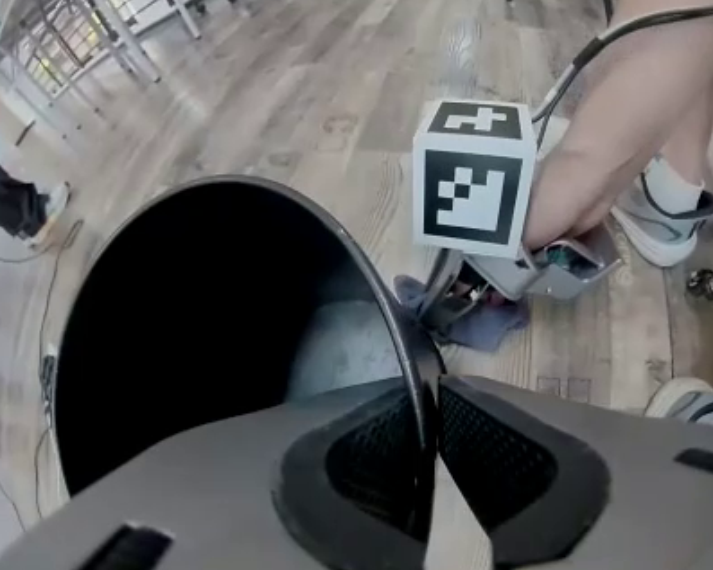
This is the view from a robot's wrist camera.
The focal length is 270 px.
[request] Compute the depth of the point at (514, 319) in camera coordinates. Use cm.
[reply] In this image, the depth of the point at (514, 319) is roughly 23.3 centimetres.
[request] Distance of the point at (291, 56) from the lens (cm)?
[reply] The point at (291, 56) lies at roughly 62.1 centimetres from the camera.
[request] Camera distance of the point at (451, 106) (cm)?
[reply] The camera depth at the point at (451, 106) is 13.8 centimetres.
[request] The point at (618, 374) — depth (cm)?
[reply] The camera sees the point at (618, 374) at a depth of 22.1 centimetres.
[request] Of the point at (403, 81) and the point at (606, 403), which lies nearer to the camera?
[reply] Of the point at (606, 403) and the point at (403, 81), the one nearer the lens is the point at (606, 403).
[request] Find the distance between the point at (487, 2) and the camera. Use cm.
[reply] As far as I can tell, the point at (487, 2) is 50.9 centimetres from the camera.
